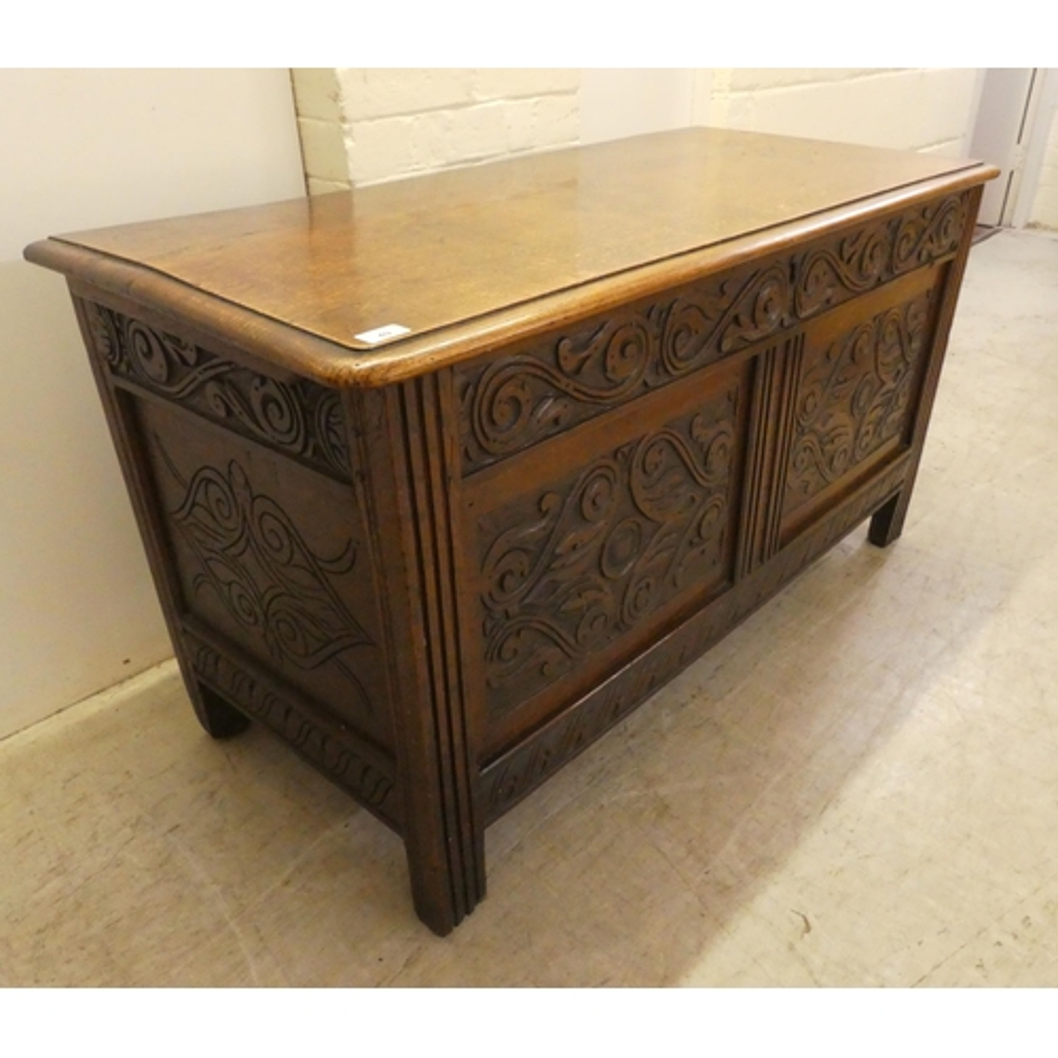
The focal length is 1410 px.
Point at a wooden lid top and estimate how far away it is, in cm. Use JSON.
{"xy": [485, 240], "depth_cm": 156.9}
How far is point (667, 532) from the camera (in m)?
1.723
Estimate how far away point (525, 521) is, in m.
1.500
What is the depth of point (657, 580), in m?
1.747
